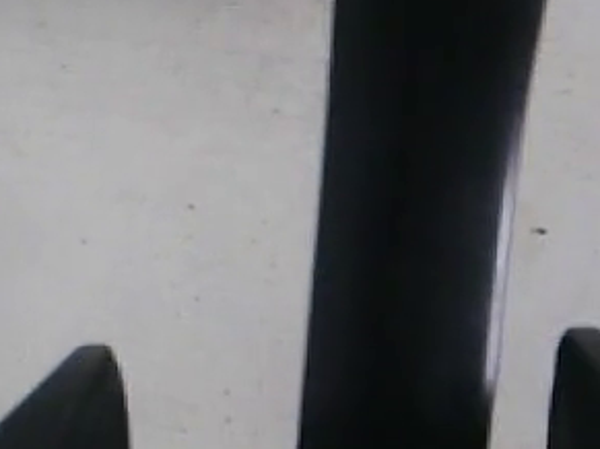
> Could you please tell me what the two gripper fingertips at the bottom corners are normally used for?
They are normally used for grasping and holding objects.
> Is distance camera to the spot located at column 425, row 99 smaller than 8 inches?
yes
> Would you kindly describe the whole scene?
A long, smooth black object runs almost vertically through the photo, right of centre, with a bright reflection along its right edge. Behind it is a pale surface with small dark specks. Two dark gripper fingertips show at the bottom left and bottom right corners.
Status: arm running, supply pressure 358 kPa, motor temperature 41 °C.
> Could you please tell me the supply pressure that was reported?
358 kPa.
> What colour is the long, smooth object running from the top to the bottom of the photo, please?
Black.
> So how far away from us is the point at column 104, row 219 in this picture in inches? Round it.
7
